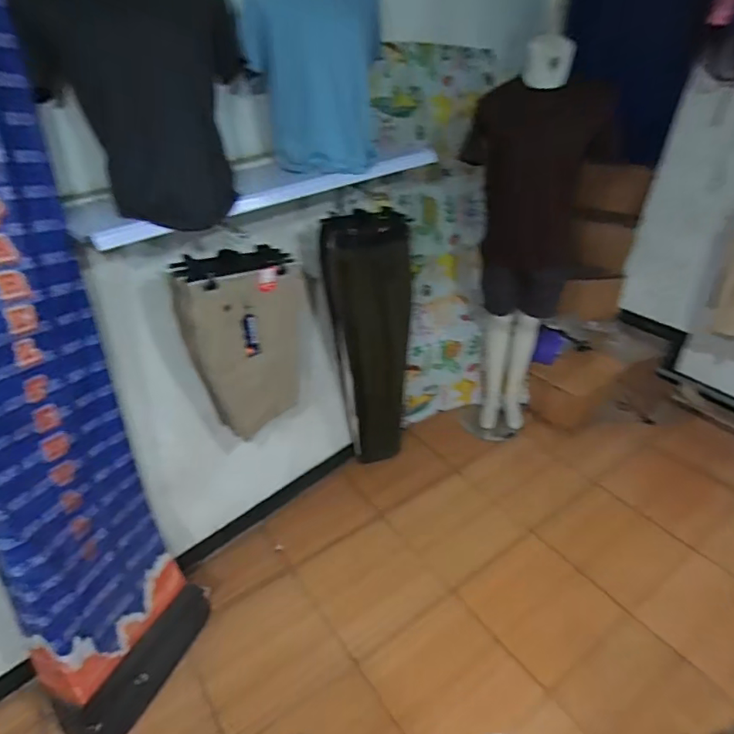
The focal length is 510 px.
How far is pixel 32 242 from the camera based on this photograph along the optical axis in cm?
115.9

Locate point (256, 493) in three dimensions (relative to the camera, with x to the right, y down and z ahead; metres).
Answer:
(-0.416, 0.477, 1.934)

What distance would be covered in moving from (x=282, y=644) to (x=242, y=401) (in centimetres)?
78.2

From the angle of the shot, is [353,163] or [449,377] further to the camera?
[449,377]

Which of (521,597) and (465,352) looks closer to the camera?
(521,597)

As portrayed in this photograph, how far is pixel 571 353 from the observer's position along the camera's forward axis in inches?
92.46

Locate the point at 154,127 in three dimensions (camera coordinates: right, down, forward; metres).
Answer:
(-0.553, -0.621, 1.331)

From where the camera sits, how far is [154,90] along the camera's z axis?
4.245 ft

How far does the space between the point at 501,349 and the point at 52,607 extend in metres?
1.825

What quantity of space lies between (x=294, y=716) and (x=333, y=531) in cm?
58.5

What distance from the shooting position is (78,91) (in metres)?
1.275

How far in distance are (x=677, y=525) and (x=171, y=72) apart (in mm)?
2452

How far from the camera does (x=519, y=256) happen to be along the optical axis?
196.0cm

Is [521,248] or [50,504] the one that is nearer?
[50,504]

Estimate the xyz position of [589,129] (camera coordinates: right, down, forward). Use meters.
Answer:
(0.721, -0.769, 1.658)

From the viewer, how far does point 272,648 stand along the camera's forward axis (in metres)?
1.614

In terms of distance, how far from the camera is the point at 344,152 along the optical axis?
1592 mm

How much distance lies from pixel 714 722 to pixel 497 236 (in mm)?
1620

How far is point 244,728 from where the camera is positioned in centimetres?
143.9

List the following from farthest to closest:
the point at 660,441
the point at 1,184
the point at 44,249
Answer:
the point at 660,441 > the point at 44,249 > the point at 1,184

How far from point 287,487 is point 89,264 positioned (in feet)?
3.538

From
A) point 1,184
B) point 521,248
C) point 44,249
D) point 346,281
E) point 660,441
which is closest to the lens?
point 1,184

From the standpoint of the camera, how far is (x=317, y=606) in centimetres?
170.6
